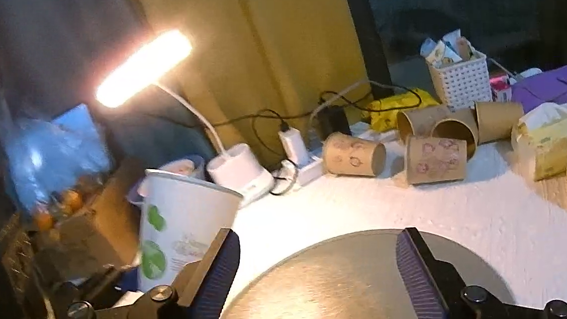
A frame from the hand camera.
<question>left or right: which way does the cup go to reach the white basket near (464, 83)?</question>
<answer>right</answer>
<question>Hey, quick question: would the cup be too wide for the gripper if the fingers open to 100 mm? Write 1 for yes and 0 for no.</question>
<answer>0</answer>
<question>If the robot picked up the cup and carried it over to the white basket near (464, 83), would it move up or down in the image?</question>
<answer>up</answer>
